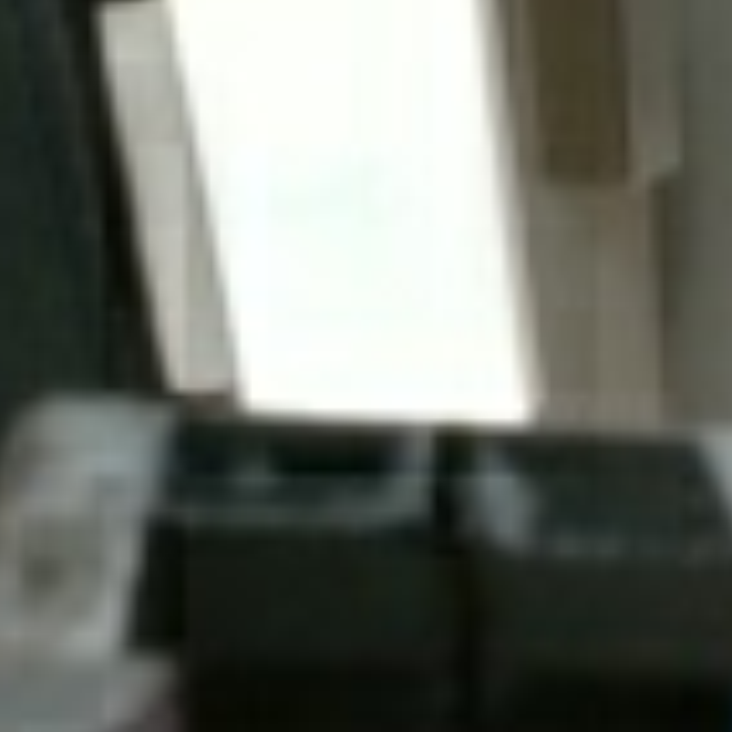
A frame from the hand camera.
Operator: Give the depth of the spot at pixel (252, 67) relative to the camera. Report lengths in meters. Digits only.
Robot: 0.141
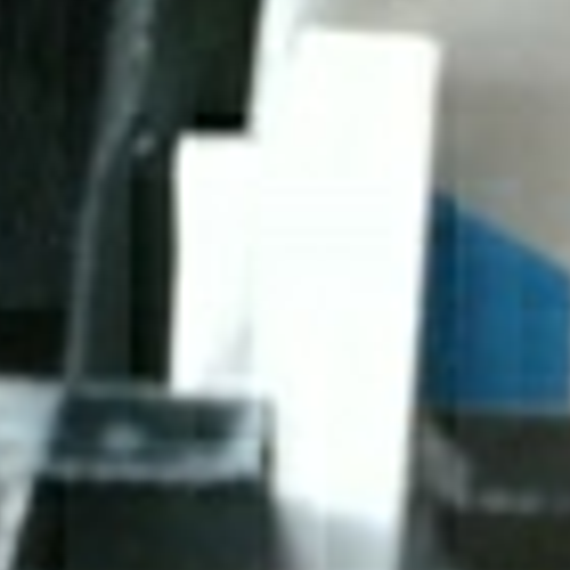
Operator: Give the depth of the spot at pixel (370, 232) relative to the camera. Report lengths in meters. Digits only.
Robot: 0.063
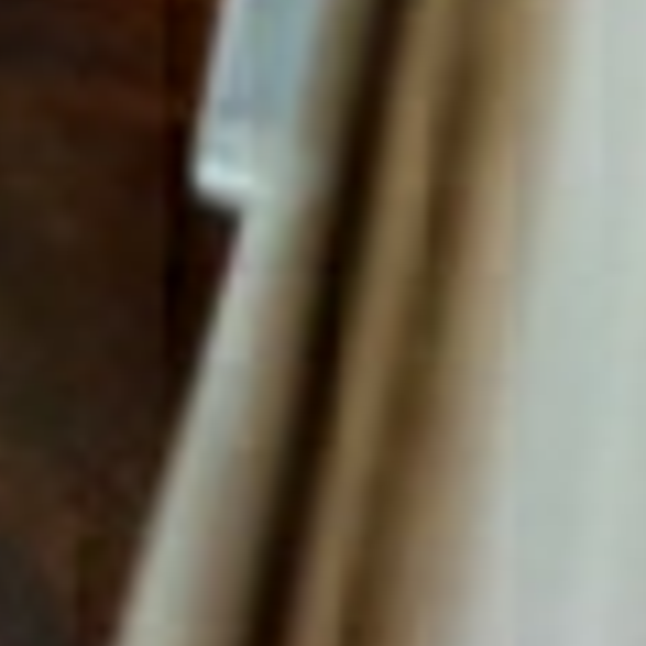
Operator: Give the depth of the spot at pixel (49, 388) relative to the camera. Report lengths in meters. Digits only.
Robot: 0.338
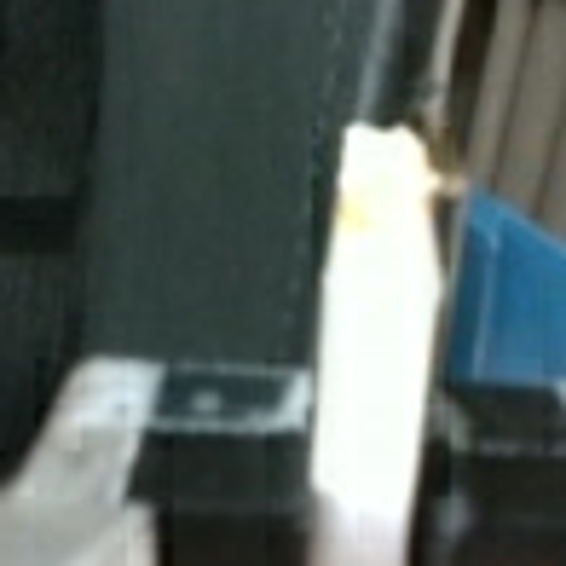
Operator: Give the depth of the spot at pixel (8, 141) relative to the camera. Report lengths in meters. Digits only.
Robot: 0.376
